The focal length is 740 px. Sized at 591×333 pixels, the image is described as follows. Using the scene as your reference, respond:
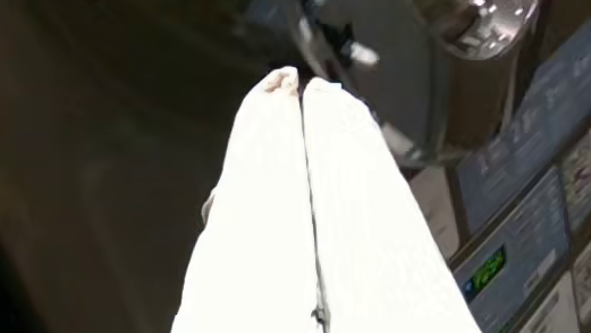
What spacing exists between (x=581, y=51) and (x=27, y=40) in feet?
1.902

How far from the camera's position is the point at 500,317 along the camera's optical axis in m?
0.740

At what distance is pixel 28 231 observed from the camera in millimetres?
419

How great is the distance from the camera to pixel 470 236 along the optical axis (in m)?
0.678

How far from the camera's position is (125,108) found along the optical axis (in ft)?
1.414

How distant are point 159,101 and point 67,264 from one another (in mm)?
111

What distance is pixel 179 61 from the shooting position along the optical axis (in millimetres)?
450

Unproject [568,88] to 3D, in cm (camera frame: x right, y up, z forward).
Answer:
(26.8, 7.8, 76.6)

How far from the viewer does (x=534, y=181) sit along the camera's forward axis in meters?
0.751

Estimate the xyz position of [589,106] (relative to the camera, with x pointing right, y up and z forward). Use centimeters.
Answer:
(30.3, 6.4, 80.8)

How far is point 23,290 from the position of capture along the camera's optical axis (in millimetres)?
437

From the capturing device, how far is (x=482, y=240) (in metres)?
0.698

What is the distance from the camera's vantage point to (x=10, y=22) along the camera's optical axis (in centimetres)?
38.2

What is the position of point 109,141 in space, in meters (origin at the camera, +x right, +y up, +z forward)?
(-0.110, 0.015, 0.429)
